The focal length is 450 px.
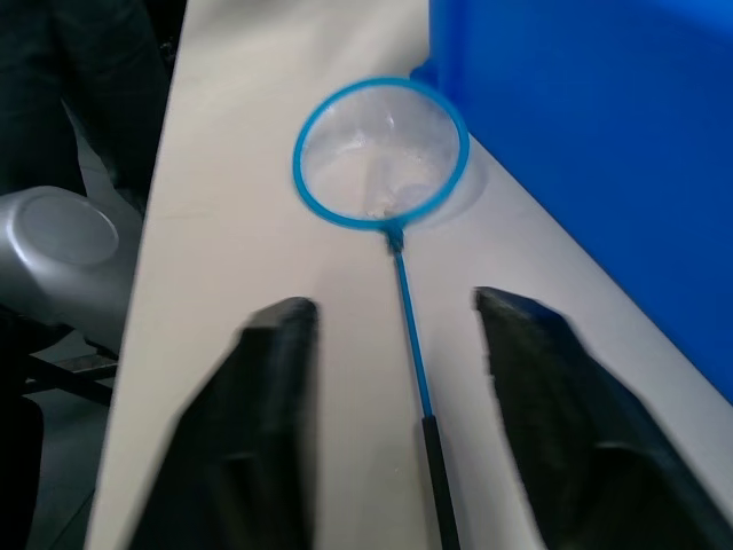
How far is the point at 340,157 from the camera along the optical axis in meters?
0.19

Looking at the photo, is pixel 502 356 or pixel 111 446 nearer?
pixel 502 356

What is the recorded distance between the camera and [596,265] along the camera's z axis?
16.0cm

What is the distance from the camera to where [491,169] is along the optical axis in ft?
0.63

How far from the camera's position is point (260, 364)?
67mm

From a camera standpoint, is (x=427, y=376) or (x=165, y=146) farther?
(x=165, y=146)

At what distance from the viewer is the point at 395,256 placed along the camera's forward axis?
16.5 centimetres

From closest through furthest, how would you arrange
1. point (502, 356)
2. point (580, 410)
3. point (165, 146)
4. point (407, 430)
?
point (580, 410) < point (502, 356) < point (407, 430) < point (165, 146)

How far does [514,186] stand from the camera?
184 mm

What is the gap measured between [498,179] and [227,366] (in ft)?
0.49

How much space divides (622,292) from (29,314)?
1.140 feet

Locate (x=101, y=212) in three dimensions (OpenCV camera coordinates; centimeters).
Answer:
(-20.7, -4.6, 34.8)

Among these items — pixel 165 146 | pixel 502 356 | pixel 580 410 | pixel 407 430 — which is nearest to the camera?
pixel 580 410

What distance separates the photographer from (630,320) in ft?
0.48

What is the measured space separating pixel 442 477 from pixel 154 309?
12.2 cm

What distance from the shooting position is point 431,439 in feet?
0.41

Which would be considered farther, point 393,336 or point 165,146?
point 165,146

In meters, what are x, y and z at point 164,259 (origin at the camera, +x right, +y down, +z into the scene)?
(-0.085, -0.005, 0.187)

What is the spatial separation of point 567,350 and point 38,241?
0.34 meters

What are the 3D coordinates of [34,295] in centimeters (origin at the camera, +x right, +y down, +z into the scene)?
(-21.6, 1.6, 29.0)

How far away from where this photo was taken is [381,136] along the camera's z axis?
0.634 ft

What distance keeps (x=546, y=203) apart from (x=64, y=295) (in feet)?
1.00

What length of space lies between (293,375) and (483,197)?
0.443 ft
